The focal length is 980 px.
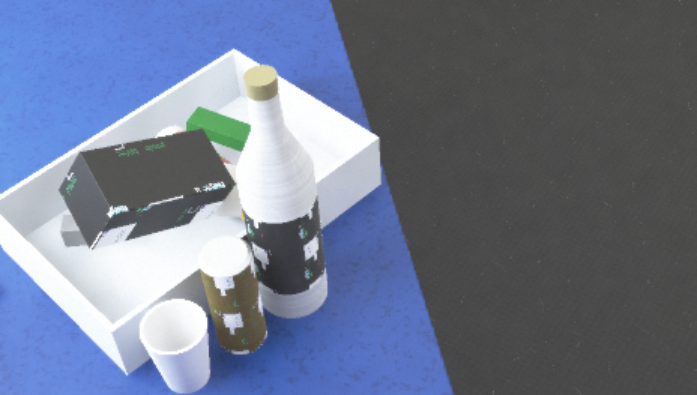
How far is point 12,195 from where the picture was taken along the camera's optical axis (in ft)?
3.648

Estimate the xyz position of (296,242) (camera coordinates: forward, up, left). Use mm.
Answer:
(972, -45, 52)

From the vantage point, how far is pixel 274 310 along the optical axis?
41.41 inches

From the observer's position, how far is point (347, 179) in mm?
1131

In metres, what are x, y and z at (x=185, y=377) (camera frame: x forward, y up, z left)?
(0.967, -0.179, 0.162)

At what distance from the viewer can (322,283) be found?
104.6cm

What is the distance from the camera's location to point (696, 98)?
2637mm

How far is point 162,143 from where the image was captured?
1059mm

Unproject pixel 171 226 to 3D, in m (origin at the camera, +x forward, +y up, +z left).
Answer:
(1.083, -0.032, 0.197)

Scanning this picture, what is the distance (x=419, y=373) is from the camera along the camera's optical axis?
99.8 cm

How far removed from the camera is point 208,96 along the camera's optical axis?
4.168ft

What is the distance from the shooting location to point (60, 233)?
3.687 feet
